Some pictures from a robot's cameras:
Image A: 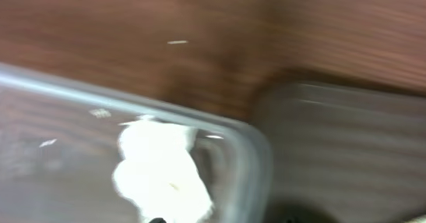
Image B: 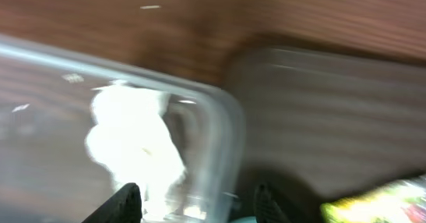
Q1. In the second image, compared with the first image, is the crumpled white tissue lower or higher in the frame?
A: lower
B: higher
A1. B

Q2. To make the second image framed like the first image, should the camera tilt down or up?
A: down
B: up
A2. B

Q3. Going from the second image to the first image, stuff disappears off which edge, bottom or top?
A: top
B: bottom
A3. B

